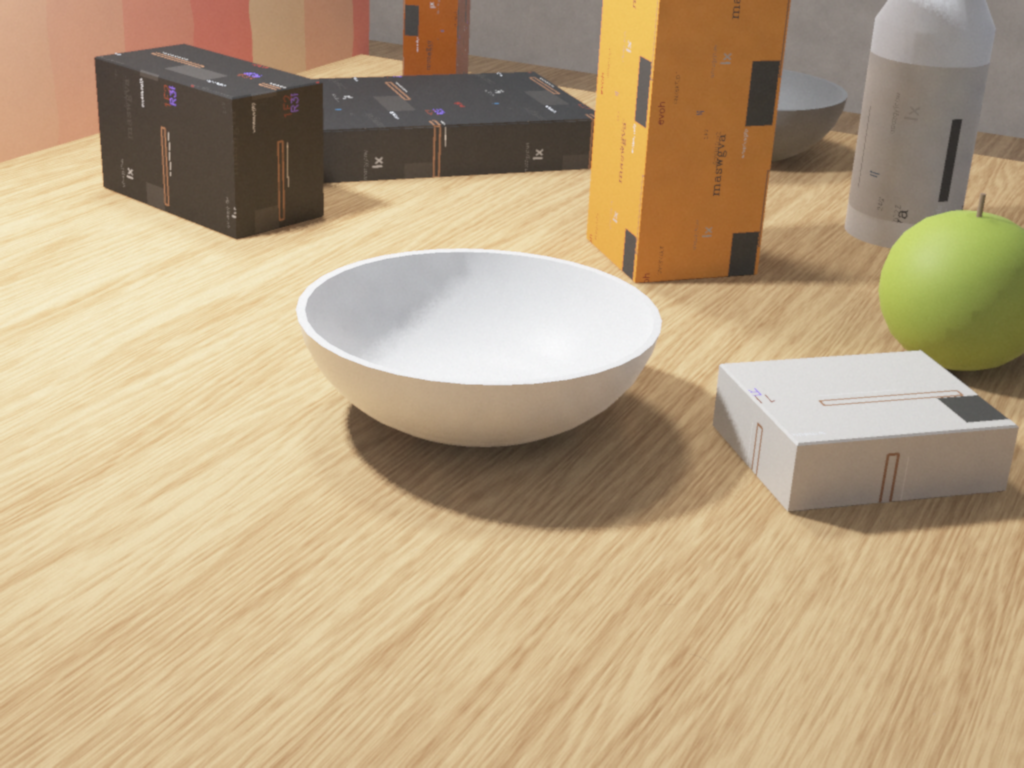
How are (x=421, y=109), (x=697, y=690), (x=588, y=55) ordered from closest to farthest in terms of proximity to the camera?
(x=697, y=690) → (x=421, y=109) → (x=588, y=55)

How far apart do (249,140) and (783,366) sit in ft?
1.04

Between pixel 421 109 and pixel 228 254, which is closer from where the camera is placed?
pixel 228 254

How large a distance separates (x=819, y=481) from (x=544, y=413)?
100mm

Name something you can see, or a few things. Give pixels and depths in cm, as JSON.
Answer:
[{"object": "book", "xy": [451, 126], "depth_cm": 86.5}]

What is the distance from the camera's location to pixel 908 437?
519mm

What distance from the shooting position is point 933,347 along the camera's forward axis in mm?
622

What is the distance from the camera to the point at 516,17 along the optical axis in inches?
170.36

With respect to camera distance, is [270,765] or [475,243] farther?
[475,243]

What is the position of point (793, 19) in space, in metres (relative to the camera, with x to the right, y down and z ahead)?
(0.762, -0.987, 3.972)

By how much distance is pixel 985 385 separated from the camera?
2.069 ft

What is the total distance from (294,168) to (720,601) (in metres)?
0.40

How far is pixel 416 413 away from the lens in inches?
20.34

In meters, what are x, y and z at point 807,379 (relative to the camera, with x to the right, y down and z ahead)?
(0.113, -0.002, 0.559)

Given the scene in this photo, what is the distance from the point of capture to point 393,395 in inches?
20.22

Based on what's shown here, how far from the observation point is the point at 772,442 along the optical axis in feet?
1.73

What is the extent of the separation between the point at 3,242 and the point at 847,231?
0.45 meters

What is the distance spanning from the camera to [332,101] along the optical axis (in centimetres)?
90.3
